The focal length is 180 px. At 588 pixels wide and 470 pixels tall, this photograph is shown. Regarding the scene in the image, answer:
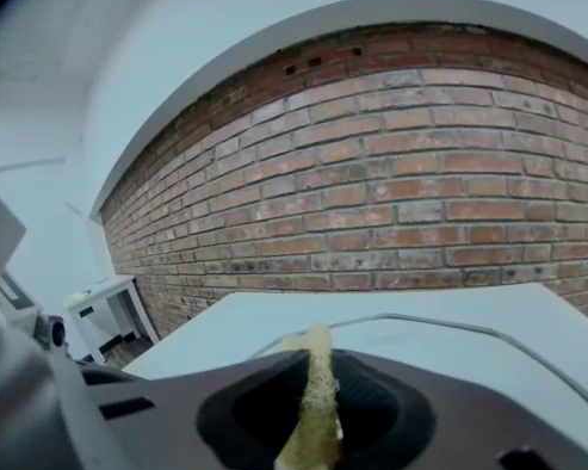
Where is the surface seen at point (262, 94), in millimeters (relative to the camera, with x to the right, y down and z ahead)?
(-106, -429, 496)

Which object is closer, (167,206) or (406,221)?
(406,221)

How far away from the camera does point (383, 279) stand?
431mm

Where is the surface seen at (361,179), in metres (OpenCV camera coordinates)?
(0.163, -0.140, 0.420)

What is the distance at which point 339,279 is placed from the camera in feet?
1.592

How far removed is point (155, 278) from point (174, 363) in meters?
0.989

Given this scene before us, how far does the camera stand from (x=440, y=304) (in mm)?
244

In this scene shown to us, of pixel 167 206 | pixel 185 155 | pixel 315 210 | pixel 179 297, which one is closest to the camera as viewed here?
pixel 315 210

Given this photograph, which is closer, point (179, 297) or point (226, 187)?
point (226, 187)

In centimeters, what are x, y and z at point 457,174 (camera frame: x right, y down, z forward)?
(37.2, -15.6, 31.5)

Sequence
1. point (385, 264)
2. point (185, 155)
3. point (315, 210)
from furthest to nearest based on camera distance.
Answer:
point (185, 155) > point (315, 210) > point (385, 264)

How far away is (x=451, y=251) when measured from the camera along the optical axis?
343mm

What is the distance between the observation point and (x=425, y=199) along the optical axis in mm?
359

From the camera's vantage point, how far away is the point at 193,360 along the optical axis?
9.75 inches

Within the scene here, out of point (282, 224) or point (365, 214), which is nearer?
point (365, 214)

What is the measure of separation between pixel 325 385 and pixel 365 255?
0.399m

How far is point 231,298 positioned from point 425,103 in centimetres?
70.1

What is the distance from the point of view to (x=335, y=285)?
19.40 inches

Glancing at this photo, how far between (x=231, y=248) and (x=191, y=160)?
388 millimetres

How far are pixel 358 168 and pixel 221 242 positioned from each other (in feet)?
1.713

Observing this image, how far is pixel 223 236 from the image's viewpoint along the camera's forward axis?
2.128 ft

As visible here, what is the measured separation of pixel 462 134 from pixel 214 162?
73.6cm

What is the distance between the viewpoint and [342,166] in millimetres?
435
